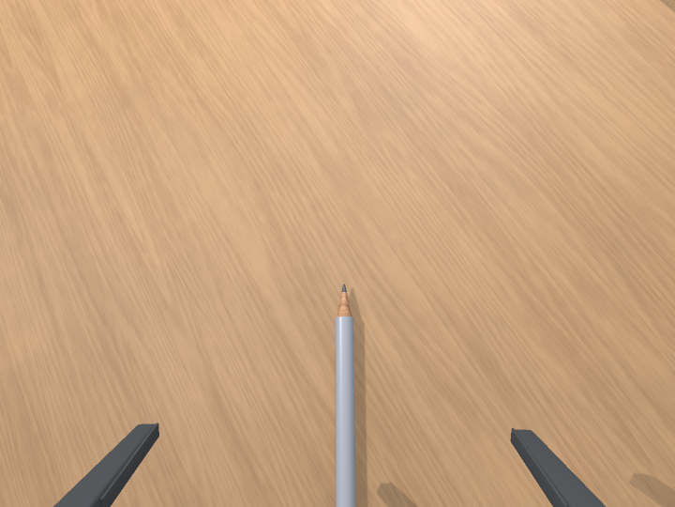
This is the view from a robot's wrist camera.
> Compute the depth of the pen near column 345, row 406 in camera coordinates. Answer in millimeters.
196 mm.
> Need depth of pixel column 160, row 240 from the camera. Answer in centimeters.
24.5 cm.
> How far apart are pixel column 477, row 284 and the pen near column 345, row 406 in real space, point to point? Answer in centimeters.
7.9 cm.
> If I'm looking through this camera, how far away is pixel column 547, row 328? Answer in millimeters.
196 mm.
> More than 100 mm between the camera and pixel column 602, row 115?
Yep.
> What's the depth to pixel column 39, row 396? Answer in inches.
9.2 in.
